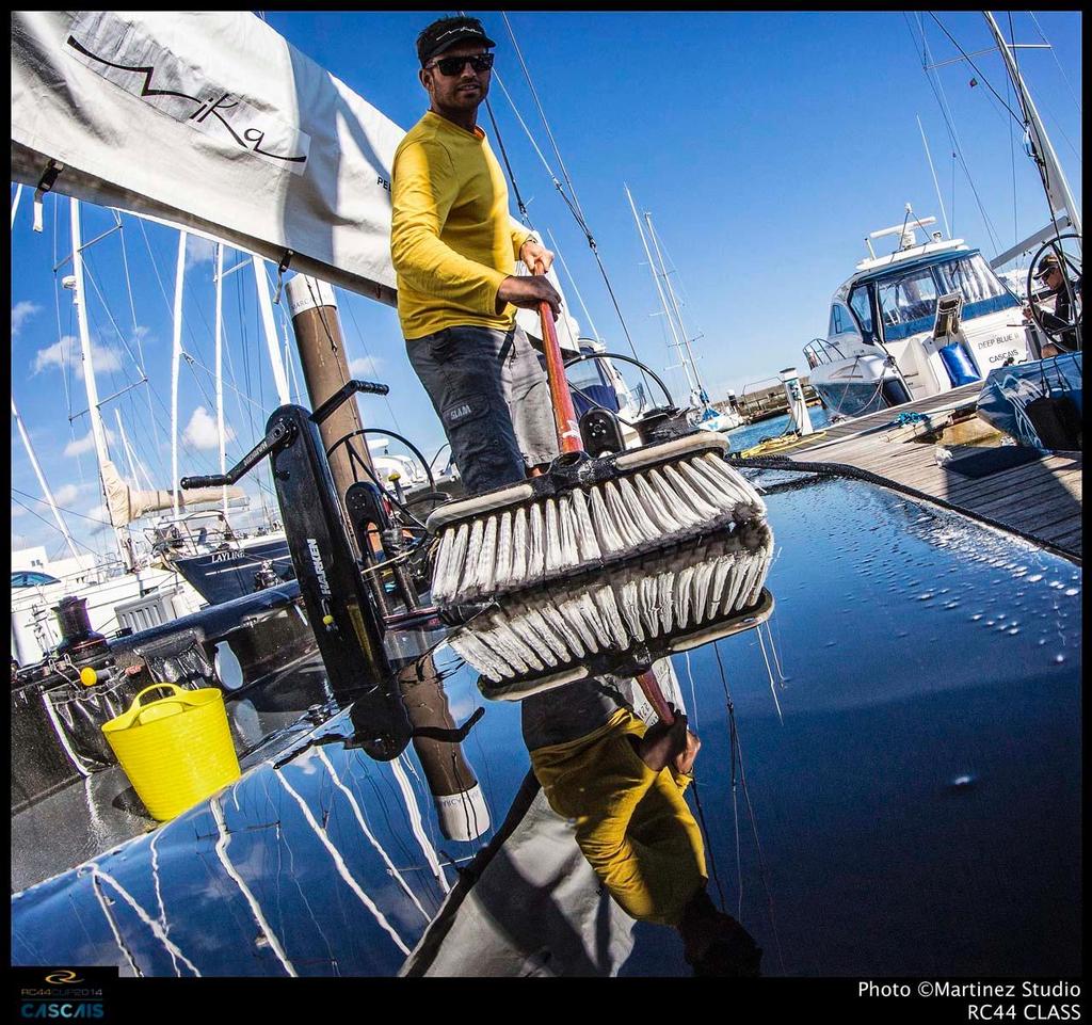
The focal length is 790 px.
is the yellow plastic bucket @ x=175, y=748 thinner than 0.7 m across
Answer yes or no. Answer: yes
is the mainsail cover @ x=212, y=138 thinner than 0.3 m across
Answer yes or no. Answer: no
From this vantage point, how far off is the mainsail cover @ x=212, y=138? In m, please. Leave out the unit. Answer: 2.34
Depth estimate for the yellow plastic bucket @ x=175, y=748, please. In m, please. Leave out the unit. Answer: 2.08
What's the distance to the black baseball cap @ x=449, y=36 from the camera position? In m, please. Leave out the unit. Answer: 2.20
